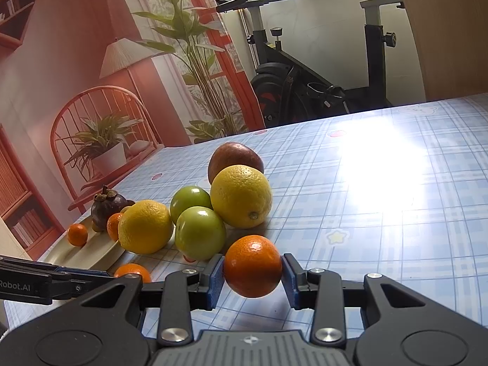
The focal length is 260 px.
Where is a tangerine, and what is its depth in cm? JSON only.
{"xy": [253, 265], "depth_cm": 12.8}
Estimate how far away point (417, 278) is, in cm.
13.6
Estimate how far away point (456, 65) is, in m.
0.350
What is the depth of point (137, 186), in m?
0.527
